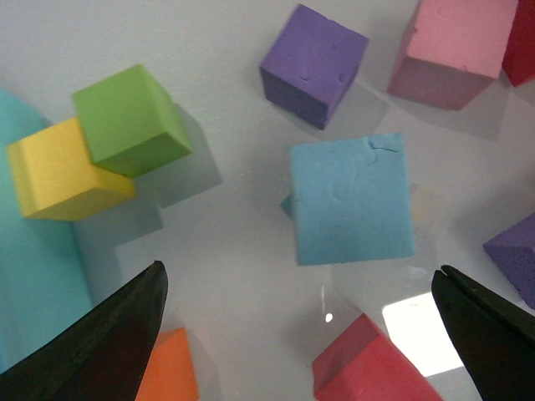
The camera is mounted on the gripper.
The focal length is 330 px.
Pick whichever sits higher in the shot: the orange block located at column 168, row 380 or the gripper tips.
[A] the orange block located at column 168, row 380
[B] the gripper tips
B
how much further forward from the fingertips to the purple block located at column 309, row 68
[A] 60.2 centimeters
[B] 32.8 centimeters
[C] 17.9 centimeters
C
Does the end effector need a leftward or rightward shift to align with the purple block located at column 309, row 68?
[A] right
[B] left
A
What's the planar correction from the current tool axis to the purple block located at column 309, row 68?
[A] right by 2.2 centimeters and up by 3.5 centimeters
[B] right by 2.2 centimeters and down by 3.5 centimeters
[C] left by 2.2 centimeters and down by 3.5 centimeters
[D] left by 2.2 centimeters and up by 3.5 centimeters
A
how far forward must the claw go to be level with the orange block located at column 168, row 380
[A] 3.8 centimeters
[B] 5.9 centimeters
B
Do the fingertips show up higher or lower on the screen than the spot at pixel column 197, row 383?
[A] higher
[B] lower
A
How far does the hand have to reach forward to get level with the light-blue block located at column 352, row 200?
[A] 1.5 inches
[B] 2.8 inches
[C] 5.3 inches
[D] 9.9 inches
B
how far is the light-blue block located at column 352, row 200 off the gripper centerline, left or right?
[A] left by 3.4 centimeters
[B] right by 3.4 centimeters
B
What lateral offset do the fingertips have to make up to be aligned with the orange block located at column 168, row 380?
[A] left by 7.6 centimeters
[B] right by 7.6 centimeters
A
